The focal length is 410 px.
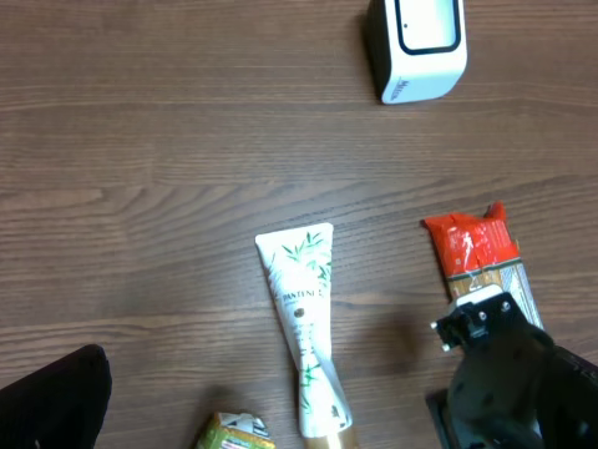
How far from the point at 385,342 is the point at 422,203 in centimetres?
15.7

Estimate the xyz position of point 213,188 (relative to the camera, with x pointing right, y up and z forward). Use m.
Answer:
(-0.086, 0.036, 0.415)

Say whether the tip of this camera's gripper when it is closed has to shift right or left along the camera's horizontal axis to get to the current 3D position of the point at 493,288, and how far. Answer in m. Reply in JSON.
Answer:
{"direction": "right", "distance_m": 0.142}

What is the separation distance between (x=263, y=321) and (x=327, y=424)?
112mm

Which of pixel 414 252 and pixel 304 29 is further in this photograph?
pixel 304 29

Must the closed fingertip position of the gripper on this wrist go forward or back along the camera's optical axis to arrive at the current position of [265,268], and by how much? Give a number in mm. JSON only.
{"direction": "forward", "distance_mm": 306}

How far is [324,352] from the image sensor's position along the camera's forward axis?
0.355 m

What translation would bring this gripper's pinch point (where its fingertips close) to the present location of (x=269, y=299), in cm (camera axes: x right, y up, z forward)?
(-3.1, -4.1, 30.7)

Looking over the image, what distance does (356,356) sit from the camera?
0.404 meters

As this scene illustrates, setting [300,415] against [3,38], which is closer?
[300,415]

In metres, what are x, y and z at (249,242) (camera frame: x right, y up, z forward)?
(-0.049, -0.018, 0.410)

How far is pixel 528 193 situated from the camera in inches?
18.65

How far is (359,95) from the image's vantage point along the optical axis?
1.520ft

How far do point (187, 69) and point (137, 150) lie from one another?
104 millimetres

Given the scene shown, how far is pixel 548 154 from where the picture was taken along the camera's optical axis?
19.28 inches

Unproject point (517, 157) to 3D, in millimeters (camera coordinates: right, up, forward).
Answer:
(267, 81, 481)

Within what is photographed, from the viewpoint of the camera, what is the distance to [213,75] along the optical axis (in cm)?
44.0

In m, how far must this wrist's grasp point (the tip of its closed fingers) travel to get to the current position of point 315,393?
0.266

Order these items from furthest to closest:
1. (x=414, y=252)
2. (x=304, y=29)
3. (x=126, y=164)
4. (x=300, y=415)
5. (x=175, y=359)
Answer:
(x=304, y=29)
(x=414, y=252)
(x=126, y=164)
(x=175, y=359)
(x=300, y=415)

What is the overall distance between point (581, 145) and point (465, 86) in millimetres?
172

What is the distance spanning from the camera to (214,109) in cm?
43.2

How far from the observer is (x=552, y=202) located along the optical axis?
477mm

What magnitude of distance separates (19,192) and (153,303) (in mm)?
163

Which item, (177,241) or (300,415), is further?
(177,241)

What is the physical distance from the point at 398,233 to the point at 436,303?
0.280ft

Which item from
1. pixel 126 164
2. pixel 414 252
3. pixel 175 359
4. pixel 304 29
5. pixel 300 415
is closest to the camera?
pixel 300 415

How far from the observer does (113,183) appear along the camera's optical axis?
40.0 cm
